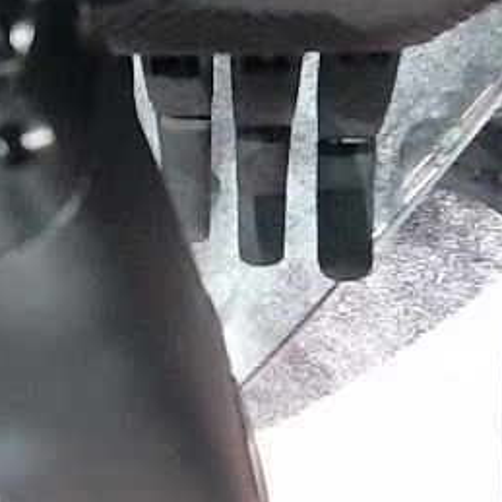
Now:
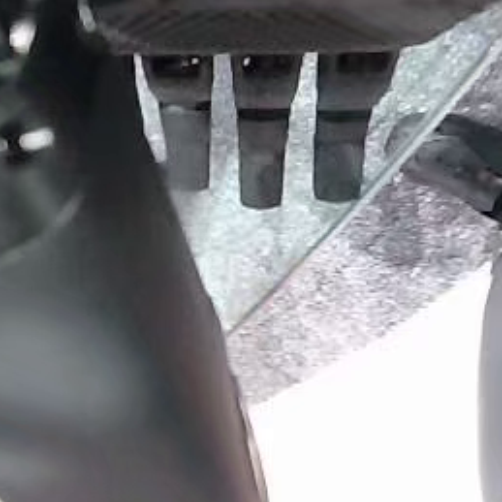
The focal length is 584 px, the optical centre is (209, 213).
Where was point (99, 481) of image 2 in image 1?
on the gripper
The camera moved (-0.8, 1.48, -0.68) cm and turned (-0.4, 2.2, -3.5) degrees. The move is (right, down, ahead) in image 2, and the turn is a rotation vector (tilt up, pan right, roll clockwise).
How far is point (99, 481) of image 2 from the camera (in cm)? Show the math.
Same point in image 1: it moves with the camera, so can't triangulate
Depth by eye ≈ 7.2 cm
